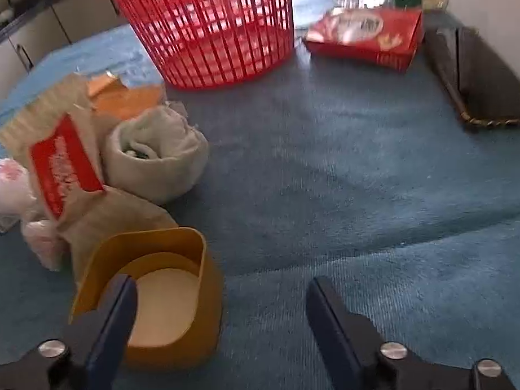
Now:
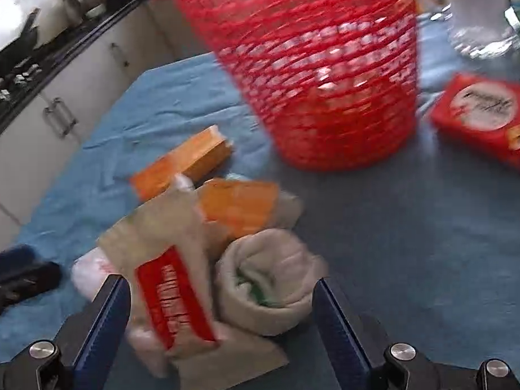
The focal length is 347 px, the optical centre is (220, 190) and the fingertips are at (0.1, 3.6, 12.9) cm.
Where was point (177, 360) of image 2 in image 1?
[67, 229]
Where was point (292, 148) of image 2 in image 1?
[178, 71]
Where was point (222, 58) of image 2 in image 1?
out of view
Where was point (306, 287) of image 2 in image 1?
[188, 142]
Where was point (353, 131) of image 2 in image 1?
[234, 52]
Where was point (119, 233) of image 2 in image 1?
[17, 124]
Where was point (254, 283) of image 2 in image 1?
[140, 152]
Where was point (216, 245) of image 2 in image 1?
[106, 129]
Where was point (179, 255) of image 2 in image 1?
[70, 123]
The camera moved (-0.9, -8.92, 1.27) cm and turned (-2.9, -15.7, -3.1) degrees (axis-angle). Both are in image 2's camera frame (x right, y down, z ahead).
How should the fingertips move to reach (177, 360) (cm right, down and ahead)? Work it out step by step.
Match in image 1: (67, 229)
Lens distortion: too large to triangulate
Depth ≈ 18.5 cm
Right of the camera ≈ -2.5 cm
Down from the camera ≈ 9.9 cm
Offset = (right, down, depth) - fingertips = (-2.5, 9.9, 18.5) - (0.1, 3.6, 12.9) = (-2.6, 6.3, 5.6) cm
Between the fingers? no
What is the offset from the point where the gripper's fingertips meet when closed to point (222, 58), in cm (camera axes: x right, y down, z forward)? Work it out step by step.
Match in image 1: out of view, so can't triangulate
Depth ≈ 22.9 cm
Right of the camera ≈ 0.1 cm
Down from the camera ≈ -9.1 cm
Offset = (right, down, depth) - fingertips = (0.1, -9.1, 22.9) - (0.1, 3.6, 12.9) = (0.0, -12.7, 10.0) cm
Between the fingers? no
